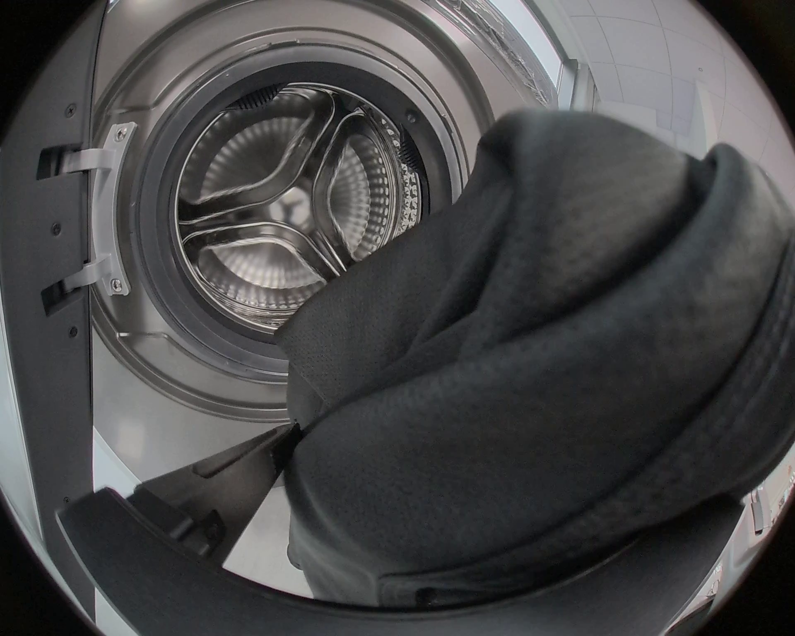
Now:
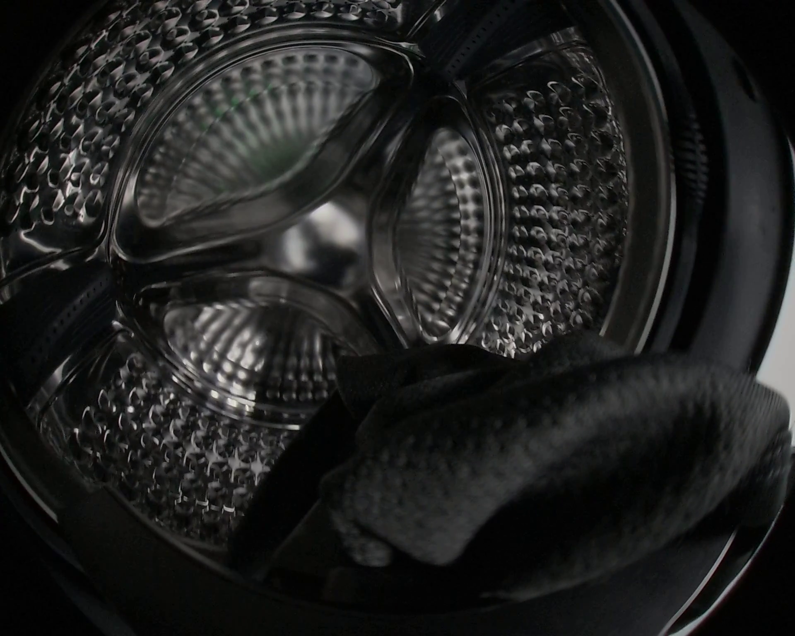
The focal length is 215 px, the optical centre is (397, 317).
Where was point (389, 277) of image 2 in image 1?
[326, 221]
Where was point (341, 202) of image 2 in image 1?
[299, 184]
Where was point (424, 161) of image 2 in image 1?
[341, 157]
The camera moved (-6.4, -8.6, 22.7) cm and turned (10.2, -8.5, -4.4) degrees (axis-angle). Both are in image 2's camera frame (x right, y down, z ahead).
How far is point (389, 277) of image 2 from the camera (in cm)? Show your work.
Match in image 1: (326, 221)
Lens distortion: too large to triangulate
Depth by eye ~ 23.1 cm
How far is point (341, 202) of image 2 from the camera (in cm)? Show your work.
Match in image 1: (299, 184)
Lens distortion: too large to triangulate
Depth by eye ~ 17.7 cm
